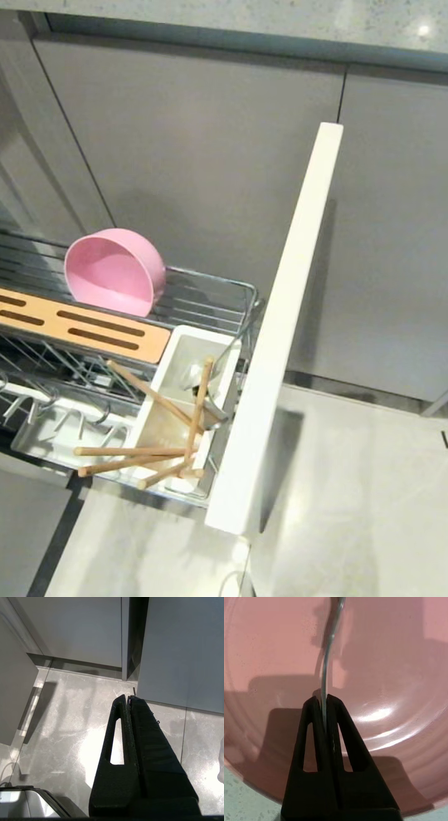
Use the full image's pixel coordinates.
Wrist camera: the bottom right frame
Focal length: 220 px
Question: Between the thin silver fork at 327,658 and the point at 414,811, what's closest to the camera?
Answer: the point at 414,811

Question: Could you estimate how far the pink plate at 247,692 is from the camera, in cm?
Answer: 13.2 centimeters

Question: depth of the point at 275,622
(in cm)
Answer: 13.6 centimeters

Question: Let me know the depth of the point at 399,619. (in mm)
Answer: 141 millimeters

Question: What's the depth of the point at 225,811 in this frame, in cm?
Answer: 13.4 centimeters

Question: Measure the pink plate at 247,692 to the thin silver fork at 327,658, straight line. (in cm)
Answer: 5.4 centimeters

